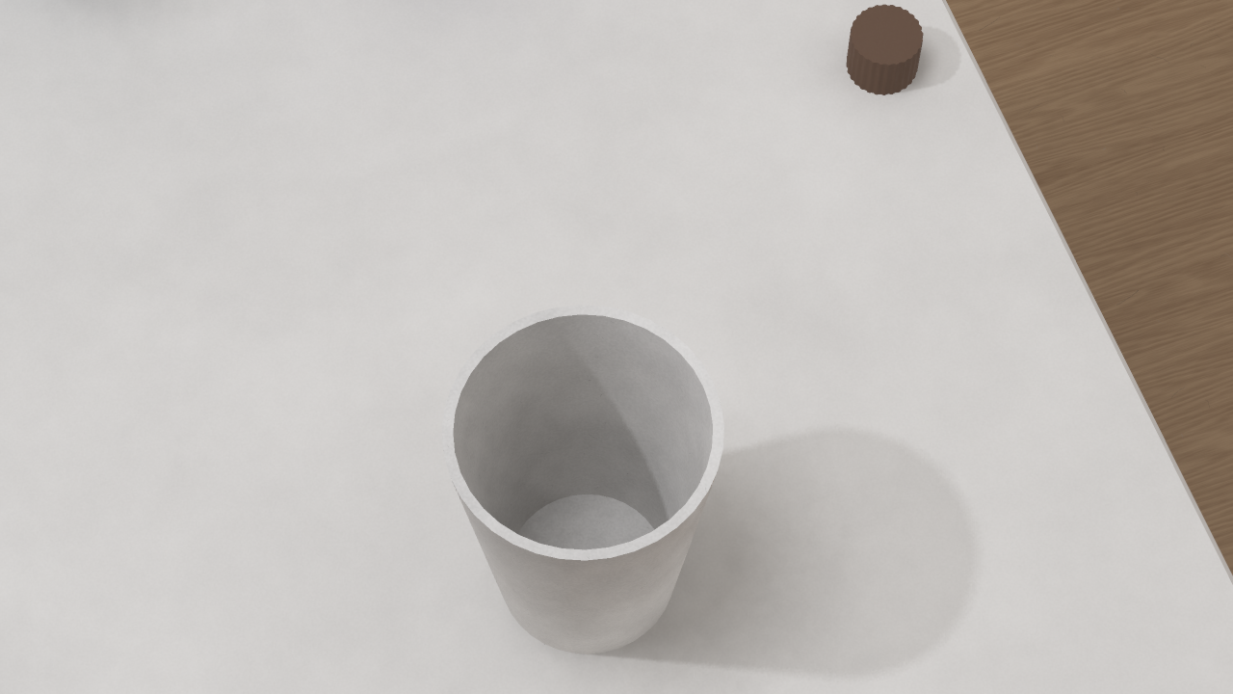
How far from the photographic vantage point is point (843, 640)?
0.782 m

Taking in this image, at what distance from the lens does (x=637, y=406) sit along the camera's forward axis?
2.464 feet

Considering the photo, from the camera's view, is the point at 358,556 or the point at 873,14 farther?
the point at 873,14

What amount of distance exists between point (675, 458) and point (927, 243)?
0.139m

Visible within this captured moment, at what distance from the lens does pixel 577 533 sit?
793mm

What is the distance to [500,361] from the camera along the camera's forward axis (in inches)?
28.47

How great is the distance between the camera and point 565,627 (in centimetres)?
75.3

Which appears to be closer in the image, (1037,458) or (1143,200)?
(1037,458)

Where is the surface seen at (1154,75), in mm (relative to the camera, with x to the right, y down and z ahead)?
(340, -172, 1673)

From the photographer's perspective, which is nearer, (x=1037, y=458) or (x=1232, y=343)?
(x=1037, y=458)

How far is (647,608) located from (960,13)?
1.005 m

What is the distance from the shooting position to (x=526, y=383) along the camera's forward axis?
740 mm

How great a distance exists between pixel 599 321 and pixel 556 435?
0.191 feet

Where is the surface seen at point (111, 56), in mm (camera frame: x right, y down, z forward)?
(-167, -96, 876)

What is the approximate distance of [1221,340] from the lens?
1.587 metres

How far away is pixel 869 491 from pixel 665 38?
0.576 feet

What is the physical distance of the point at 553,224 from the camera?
2.778 feet
